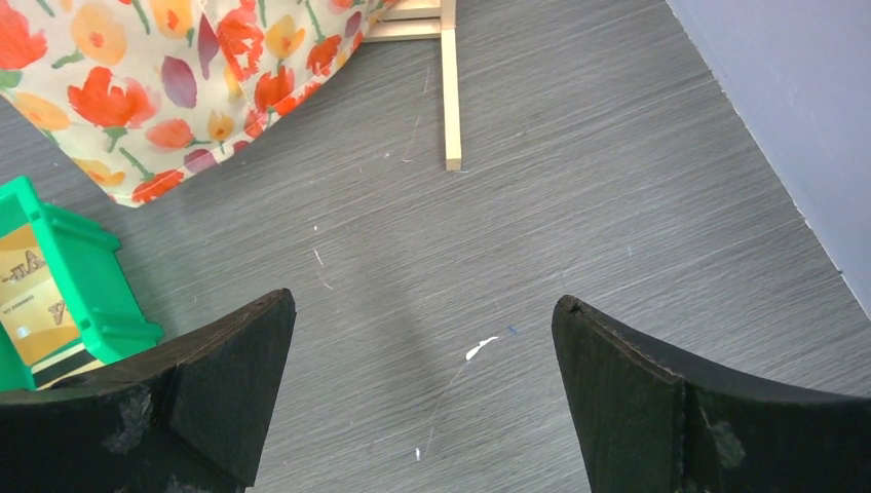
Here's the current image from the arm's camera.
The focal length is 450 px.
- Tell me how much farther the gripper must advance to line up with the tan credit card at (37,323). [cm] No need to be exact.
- Close to 10 centimeters.
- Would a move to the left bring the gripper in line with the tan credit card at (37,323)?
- yes
